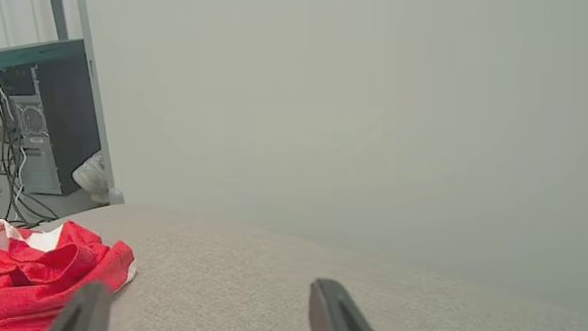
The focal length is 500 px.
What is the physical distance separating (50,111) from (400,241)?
123.2 centimetres

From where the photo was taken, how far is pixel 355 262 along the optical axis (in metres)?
0.453

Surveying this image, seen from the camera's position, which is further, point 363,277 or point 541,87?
point 541,87

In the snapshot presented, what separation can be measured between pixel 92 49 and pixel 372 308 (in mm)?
796

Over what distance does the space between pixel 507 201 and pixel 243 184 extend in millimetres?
392

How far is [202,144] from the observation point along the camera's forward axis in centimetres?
87.7

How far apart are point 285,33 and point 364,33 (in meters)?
0.114

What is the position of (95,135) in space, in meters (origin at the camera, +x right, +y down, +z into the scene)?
(-0.703, -0.112, 1.723)

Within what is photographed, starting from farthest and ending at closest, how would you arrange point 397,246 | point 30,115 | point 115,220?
point 30,115
point 397,246
point 115,220

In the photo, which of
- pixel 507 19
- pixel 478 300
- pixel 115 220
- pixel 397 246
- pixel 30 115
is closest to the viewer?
pixel 478 300

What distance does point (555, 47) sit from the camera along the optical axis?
0.602 m

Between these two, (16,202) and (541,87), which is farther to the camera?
(16,202)

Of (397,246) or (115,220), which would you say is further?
(397,246)

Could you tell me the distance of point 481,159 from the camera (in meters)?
0.661

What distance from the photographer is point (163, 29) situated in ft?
2.804

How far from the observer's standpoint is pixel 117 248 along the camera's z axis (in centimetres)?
38.4

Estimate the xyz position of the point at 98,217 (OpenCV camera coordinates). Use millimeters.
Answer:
(-237, 60, 577)

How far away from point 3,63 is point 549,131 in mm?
1343

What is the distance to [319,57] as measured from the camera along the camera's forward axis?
73.3 cm

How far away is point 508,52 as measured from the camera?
62.4 centimetres

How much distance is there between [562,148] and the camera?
61.9cm

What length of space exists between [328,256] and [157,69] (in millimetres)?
558

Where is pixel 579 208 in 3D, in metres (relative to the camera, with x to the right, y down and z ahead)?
(0.317, 0.052, 0.621)
